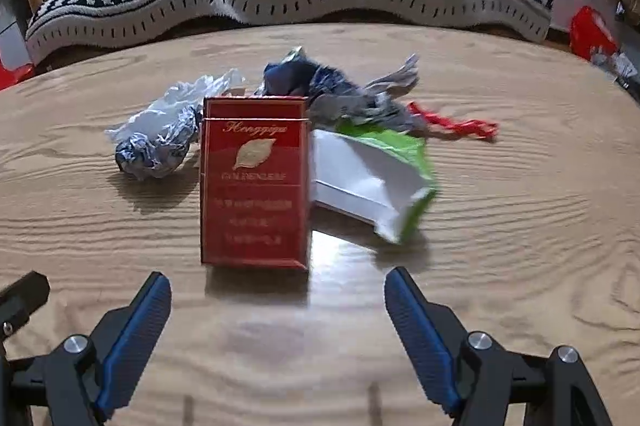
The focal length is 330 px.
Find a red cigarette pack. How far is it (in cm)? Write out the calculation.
Pixel: (255, 204)
Edge pixels: (255, 97), (255, 266)
Apparent span = 266 − 97 = 169 px
True span ≈ 8.6 cm
Distance from the camera = focal length × true span / apparent span = 330 × 8.6 / 169 = 16.8 cm
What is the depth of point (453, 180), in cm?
20.8
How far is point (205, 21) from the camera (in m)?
0.753
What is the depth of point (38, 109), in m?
0.335
